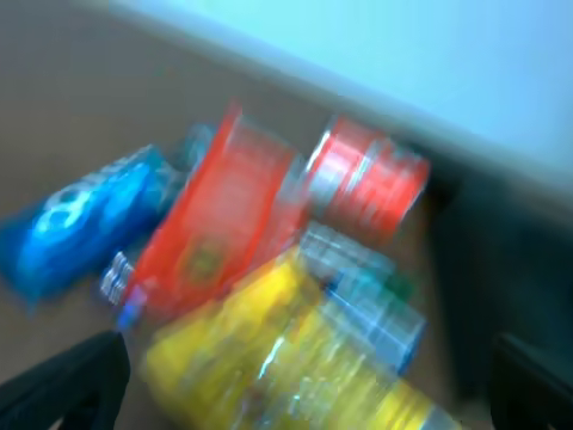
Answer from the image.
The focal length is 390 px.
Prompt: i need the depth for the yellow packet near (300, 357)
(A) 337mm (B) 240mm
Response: (B) 240mm

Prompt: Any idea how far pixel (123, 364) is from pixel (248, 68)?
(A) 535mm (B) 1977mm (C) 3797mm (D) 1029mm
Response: (A) 535mm

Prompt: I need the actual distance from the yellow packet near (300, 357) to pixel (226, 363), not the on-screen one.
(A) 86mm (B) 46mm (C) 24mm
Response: (B) 46mm

